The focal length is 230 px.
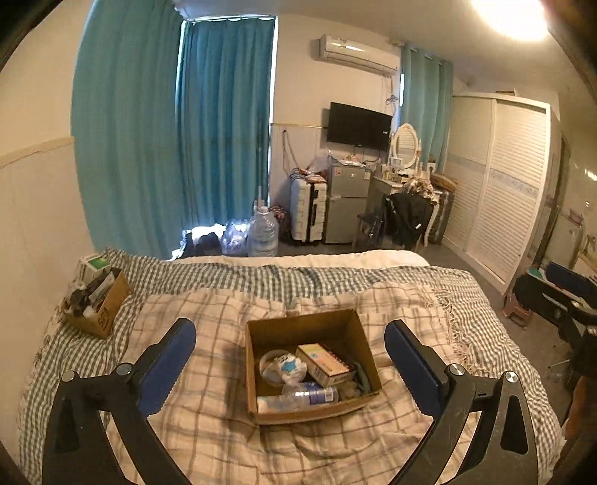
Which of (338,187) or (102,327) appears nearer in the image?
(102,327)

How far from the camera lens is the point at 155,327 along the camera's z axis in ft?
1.431

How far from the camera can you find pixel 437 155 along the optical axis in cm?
227.0

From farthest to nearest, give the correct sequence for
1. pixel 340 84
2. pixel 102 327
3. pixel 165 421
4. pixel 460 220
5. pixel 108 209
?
pixel 460 220 > pixel 340 84 > pixel 108 209 > pixel 102 327 > pixel 165 421

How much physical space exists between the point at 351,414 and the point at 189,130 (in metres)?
2.447

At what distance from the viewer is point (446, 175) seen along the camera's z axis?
2308mm

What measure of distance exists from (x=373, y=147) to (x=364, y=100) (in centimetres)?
54.5

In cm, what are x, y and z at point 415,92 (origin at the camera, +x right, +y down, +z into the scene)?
(144.9, -187.5, 185.9)

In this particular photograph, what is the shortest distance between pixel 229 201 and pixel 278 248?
0.769m

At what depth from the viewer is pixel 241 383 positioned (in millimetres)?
373

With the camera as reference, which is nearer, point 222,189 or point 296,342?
point 296,342

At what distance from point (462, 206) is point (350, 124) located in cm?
162.4

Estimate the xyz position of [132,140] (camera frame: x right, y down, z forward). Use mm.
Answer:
(-940, -684, 1012)

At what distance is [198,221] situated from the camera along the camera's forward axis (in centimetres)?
239.1

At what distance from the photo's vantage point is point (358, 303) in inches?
21.77

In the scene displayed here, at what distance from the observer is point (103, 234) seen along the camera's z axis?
820 mm

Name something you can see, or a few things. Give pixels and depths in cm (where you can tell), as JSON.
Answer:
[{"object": "open cardboard box", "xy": [361, 337], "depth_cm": 40.1}, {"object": "water jug", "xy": [262, 233]}, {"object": "blue star", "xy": [289, 368], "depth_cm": 37.1}, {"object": "clear plastic bottle", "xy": [312, 396]}, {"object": "small carton", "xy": [324, 364], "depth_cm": 37.4}]

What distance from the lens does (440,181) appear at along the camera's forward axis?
7.182ft
